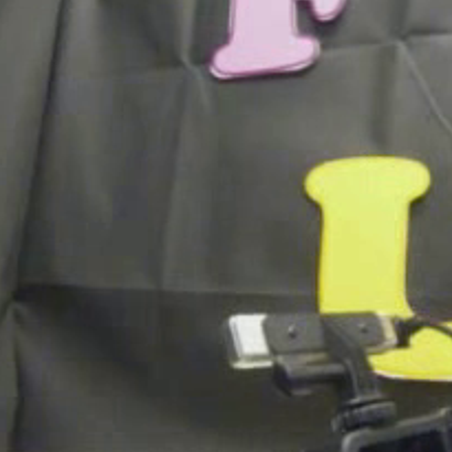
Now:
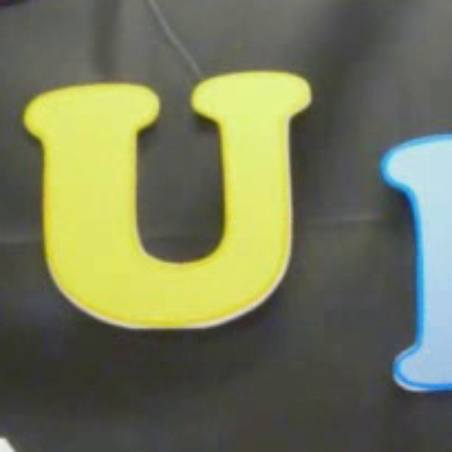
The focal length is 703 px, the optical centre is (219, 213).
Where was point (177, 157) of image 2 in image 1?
[443, 227]
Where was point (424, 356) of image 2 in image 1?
out of view
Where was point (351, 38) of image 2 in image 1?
out of view
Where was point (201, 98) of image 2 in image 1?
out of view
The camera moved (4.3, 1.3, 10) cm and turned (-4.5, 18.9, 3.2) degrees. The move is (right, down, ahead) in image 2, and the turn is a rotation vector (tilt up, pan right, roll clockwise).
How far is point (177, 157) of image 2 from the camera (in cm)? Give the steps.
In image 1: (443, 227)
Lens distortion: too large to triangulate
Depth ≈ 83.6 cm
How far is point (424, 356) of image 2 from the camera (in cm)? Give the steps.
In image 1: out of view, so can't triangulate
Depth ≈ 74.1 cm
